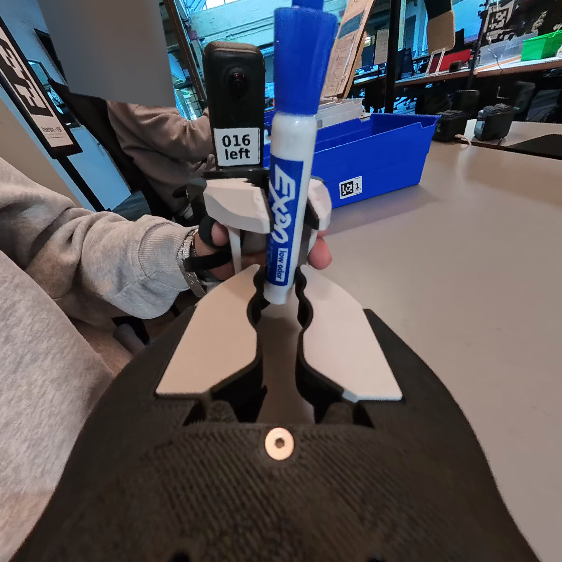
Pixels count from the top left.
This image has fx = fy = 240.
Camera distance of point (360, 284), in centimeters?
Roughly 26.8 centimeters.
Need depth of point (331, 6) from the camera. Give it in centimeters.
Roughly 479.3 centimeters from the viewpoint.
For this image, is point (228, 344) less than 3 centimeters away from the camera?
No.
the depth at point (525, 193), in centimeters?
It's about 33.5 centimeters away.
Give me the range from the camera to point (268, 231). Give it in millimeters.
Its depth is about 98 millimeters.
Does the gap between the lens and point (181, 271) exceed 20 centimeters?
Yes.
